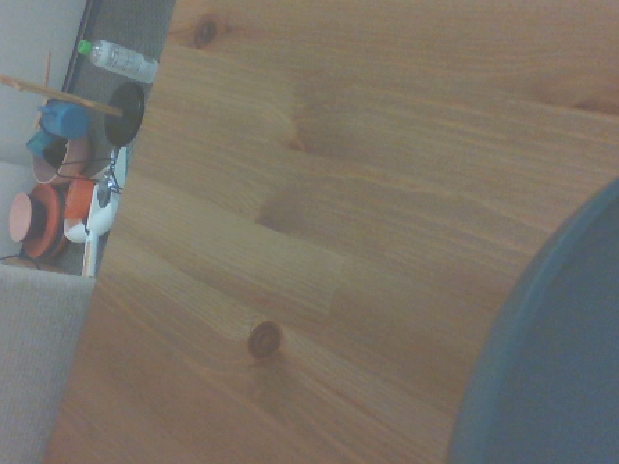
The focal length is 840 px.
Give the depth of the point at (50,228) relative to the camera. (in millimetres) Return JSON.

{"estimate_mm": 2319}

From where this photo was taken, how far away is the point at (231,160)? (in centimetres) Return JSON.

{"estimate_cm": 51.9}

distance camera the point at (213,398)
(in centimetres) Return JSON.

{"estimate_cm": 49.2}

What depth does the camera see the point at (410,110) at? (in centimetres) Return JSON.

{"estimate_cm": 42.8}

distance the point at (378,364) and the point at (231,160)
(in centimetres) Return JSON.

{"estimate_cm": 17.4}

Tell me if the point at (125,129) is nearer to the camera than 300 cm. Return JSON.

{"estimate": true}

